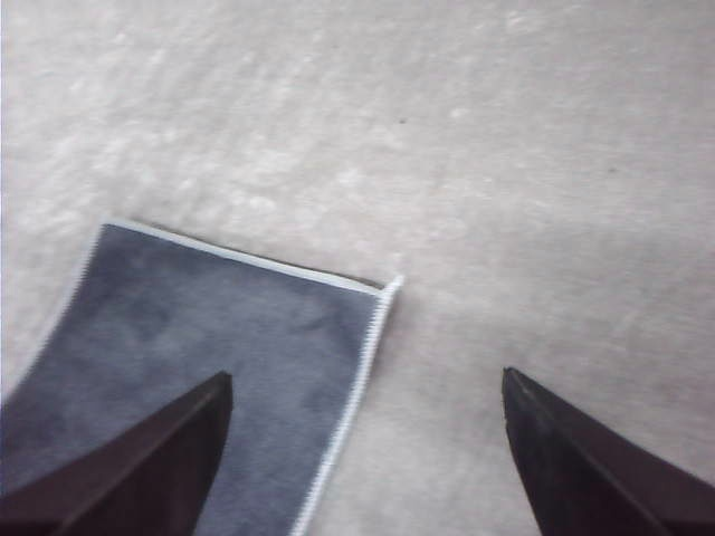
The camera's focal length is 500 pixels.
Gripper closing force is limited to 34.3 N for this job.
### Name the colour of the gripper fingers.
Black or dark grey

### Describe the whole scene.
A dark blue-grey piece of fabric with pale stitched edging lies on a light greyish-beige surface, with only part of it in view. Two dark gripper fingers reach in from the lower left and lower right. No other large objects are visible.

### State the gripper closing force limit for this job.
34.3 N

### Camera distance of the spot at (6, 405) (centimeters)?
About 35.8 cm

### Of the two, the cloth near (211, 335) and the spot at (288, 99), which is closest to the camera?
The cloth near (211, 335)

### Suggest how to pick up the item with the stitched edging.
Pinch it gently by a corner.

